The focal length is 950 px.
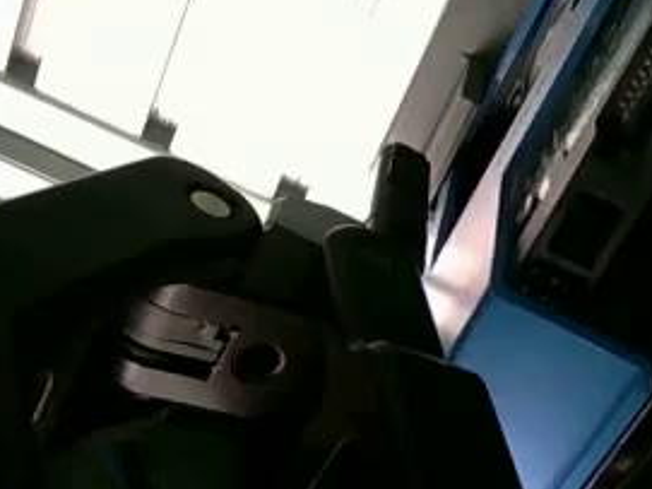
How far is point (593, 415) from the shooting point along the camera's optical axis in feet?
0.348

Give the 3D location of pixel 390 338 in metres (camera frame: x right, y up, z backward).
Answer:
(0.007, -0.010, -0.105)

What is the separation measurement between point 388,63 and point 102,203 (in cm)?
16.4

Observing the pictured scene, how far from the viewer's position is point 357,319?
0.107 meters

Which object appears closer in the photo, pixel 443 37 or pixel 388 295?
pixel 388 295

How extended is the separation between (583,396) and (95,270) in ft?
0.179

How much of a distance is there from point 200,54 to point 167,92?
1.5 centimetres

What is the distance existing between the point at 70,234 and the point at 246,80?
6.86 inches

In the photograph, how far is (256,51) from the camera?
0.858 ft

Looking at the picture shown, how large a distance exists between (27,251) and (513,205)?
0.189 ft

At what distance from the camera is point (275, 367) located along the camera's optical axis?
0.364 feet

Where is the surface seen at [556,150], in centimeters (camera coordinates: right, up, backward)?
(2.7, 1.1, -11.2)

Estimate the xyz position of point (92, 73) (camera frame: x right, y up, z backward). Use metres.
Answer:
(-0.063, 0.046, -0.272)

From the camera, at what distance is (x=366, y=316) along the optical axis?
0.107m

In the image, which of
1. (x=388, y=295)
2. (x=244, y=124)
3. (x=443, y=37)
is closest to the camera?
(x=388, y=295)

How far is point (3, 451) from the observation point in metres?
0.070

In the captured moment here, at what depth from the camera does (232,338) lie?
0.108 metres

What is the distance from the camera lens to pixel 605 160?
3.90 inches

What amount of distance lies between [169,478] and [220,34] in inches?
45.16

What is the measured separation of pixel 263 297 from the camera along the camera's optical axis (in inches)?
4.36

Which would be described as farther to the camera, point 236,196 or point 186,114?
point 186,114

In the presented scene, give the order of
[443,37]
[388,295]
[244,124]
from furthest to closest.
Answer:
[244,124] → [443,37] → [388,295]
